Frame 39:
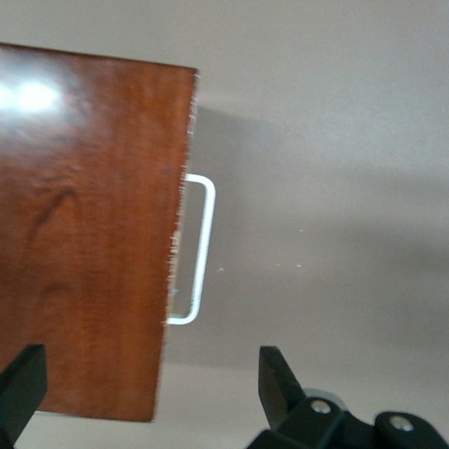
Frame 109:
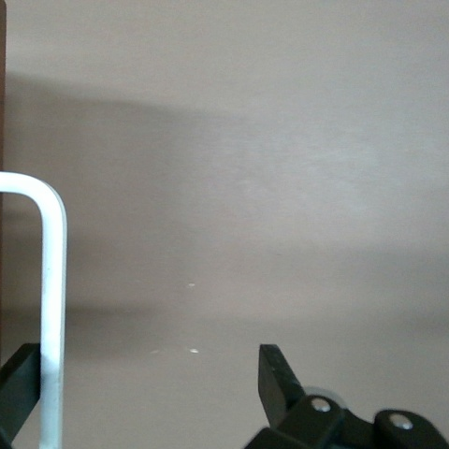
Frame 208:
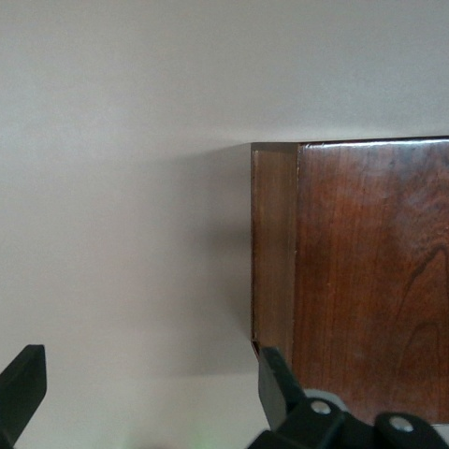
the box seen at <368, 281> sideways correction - 22.1 cm right
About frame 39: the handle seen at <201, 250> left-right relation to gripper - Right
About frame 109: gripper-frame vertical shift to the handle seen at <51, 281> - 4.5 cm up
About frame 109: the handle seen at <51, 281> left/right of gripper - Left
